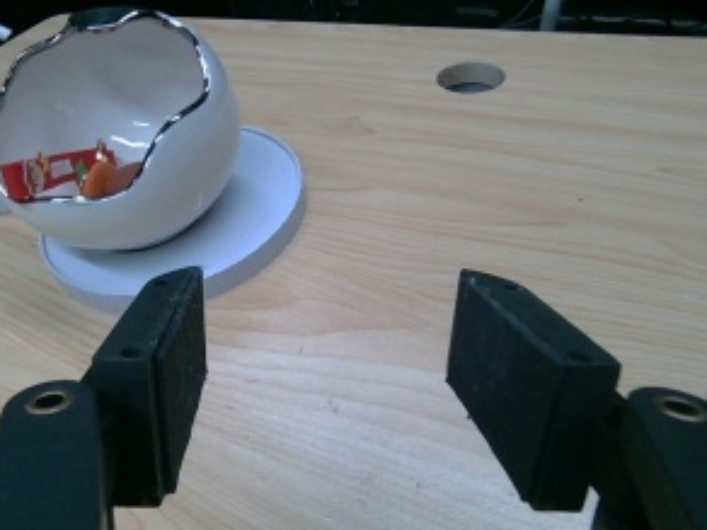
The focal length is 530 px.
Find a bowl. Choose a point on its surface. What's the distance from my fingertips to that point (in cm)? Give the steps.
Where the fingertips would meet: pixel (326, 320), depth ≈ 11.2 cm
Bowl: pixel (110, 124), depth ≈ 32.5 cm
Ahead = object depth − fingertip depth = 32.5 − 11.2 = 21.3 cm
Right of the fingertips ≈ -11.7 cm
Down from the fingertips ≈ -10.9 cm
Straight-line distance = √(ahead² + right² + down²) = √(21.3² + (-11.7)² + (-10.9)²) = 26.6 cm
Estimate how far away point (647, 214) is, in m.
0.28
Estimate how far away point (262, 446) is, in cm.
22.3
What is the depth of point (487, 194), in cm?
30.6
